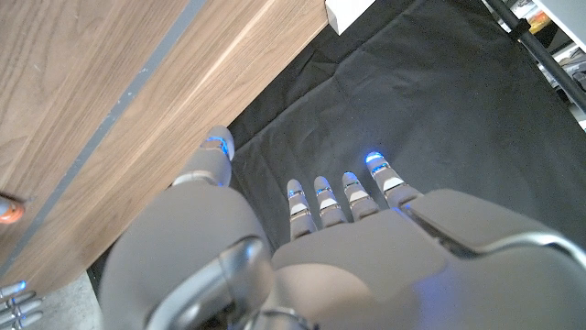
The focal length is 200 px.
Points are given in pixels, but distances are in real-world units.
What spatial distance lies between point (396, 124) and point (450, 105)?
0.419ft

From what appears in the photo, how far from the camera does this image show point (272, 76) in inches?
21.58

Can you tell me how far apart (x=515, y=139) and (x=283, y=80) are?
601mm

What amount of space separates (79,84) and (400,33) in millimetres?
682

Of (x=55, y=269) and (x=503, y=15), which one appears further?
(x=55, y=269)

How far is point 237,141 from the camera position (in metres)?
0.646

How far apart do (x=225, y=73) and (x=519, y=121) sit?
685 mm

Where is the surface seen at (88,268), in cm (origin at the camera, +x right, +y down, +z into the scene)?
(-82.6, 34.3, 81.5)

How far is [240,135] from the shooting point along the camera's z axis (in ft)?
2.110

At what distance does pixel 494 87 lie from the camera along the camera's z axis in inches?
19.22

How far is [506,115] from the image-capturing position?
482 millimetres

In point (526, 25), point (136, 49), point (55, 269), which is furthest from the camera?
point (55, 269)

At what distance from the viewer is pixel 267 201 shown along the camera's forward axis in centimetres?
62.5

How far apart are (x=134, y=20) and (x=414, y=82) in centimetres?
59.1

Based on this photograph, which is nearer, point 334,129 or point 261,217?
point 334,129

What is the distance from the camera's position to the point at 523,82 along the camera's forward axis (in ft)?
1.556

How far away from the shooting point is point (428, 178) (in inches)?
20.51

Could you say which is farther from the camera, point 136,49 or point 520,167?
point 520,167

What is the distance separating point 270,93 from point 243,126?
127mm

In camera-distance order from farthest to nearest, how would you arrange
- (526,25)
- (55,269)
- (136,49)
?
(55,269) > (526,25) > (136,49)

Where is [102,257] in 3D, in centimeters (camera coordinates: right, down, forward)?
(-75.9, 29.8, 80.2)

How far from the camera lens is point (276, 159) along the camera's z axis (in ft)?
2.027

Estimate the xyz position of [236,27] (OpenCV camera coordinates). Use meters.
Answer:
(-0.105, -0.249, 0.371)
